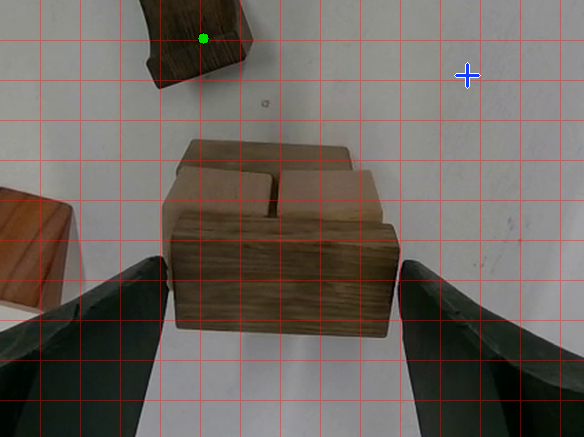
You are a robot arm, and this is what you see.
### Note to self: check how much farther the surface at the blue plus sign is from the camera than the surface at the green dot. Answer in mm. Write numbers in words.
Twenty-nine millimetres.

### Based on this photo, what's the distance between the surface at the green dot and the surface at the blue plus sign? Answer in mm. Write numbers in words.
Ninety-four millimetres.

